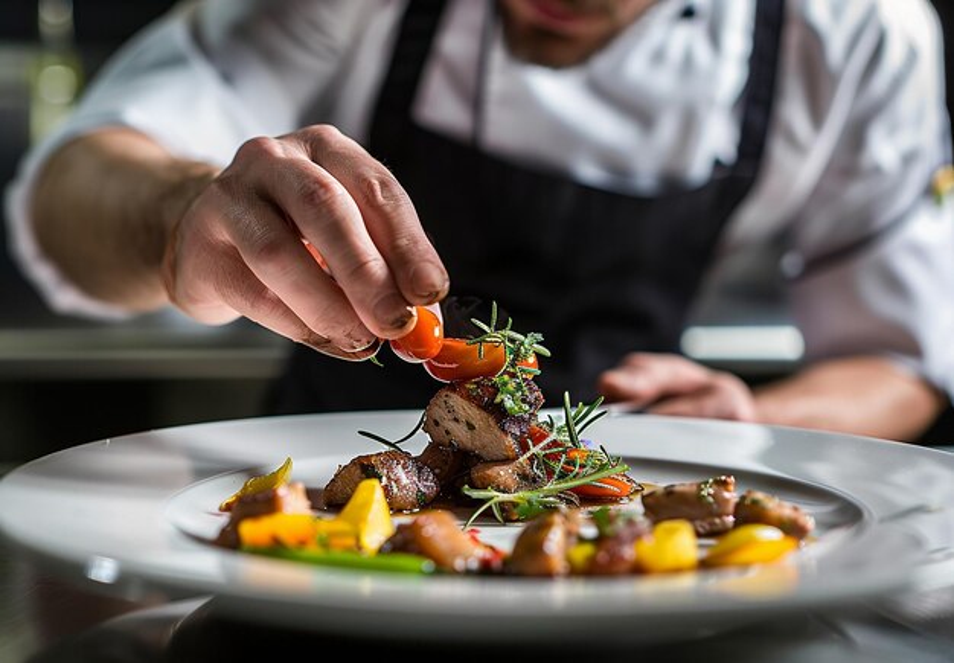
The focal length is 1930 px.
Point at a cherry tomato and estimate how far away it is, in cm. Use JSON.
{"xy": [465, 361], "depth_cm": 64.5}
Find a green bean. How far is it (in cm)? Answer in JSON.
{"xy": [349, 560], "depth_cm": 52.4}
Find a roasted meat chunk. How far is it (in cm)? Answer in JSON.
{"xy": [392, 477], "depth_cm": 62.9}
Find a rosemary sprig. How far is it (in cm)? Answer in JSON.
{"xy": [555, 467], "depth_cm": 64.4}
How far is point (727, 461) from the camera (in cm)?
69.8
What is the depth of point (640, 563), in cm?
52.1
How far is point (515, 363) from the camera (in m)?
0.652
